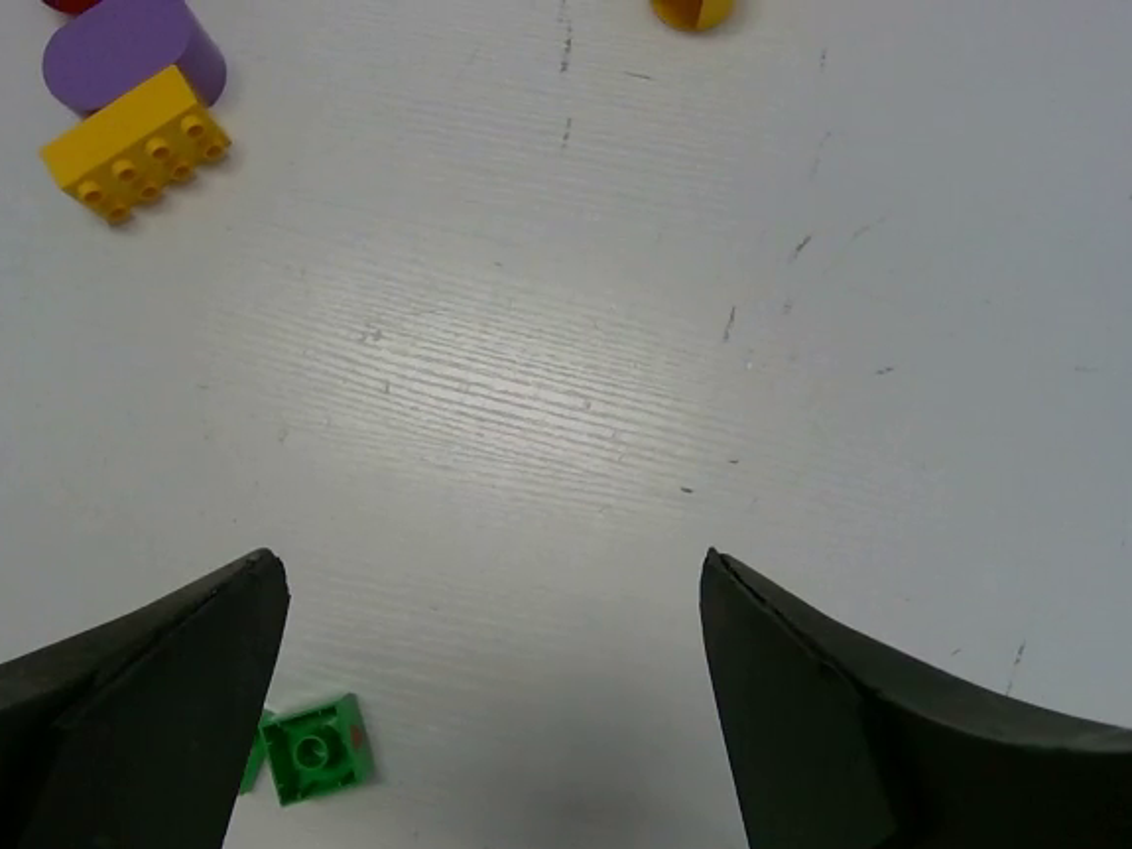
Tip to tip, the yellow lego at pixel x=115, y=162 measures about 0.06 m.
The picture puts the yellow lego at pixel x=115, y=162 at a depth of 0.30 m.
